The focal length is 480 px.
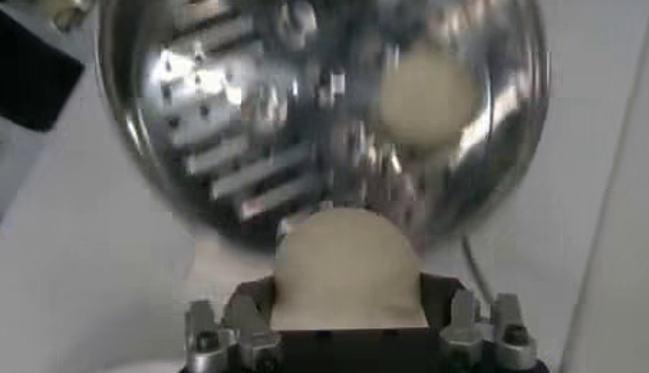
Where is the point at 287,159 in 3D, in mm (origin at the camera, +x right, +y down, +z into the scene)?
(-26, -19, 348)

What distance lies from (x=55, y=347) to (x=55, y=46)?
0.770 m

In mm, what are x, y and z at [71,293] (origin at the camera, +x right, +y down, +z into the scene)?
(-242, 102, 460)

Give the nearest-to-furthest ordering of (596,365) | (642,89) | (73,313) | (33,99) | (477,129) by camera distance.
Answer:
(477,129) < (73,313) < (596,365) < (642,89) < (33,99)

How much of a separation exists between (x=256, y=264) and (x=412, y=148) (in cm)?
14.3

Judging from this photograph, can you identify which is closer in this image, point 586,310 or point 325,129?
point 325,129

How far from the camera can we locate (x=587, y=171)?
1.819 ft

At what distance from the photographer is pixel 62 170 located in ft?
1.568

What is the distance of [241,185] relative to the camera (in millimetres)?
340

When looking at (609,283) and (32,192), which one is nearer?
(32,192)

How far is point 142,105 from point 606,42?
1.852 feet

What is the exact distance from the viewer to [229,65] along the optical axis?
13.78 inches

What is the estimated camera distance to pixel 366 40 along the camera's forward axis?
1.184ft

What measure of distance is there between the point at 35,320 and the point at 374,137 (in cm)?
36.2

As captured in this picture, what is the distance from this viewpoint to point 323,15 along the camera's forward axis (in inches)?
14.26

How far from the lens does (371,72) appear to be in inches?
14.06

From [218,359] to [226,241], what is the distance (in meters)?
0.136

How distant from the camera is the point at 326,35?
362 millimetres

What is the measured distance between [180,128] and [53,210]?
0.221 meters

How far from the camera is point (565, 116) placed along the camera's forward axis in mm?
563

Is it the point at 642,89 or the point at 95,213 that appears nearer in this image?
the point at 95,213

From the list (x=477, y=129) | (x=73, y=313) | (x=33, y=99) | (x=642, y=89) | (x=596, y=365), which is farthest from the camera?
(x=33, y=99)

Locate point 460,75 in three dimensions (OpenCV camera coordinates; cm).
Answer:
(9.8, -8.0, 34.0)
